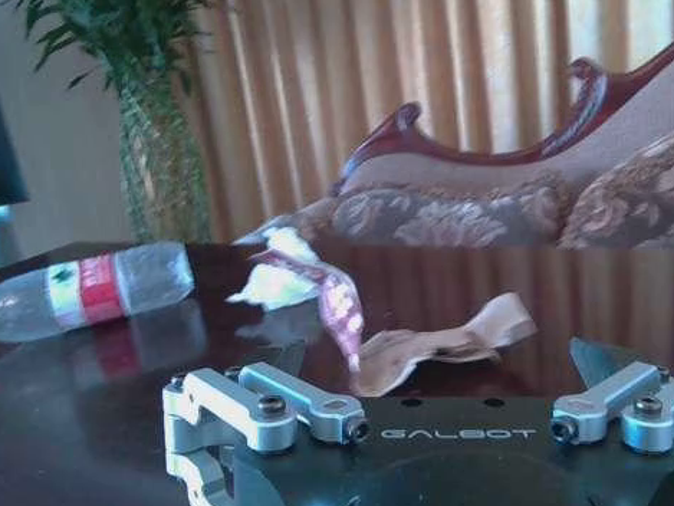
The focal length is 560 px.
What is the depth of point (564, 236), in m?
1.471
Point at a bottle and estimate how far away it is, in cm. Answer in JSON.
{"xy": [46, 302], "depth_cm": 49.4}
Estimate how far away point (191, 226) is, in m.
2.197
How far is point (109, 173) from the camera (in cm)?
285.6
